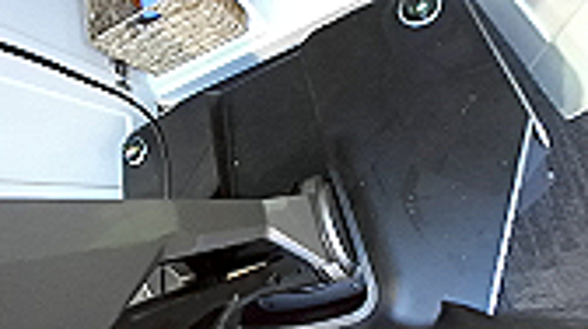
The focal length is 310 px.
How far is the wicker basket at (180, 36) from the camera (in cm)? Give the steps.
Actual span ≈ 31.0 cm
Endpoints: (92, 36), (236, 36)
Span in pixels = 236 - 92 = 144 px
Distance = focal length · actual span / span in pixels = 310 · 31.0 / 144 = 66.7 cm
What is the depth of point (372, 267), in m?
0.367
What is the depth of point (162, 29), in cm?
66.7
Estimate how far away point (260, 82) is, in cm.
56.4
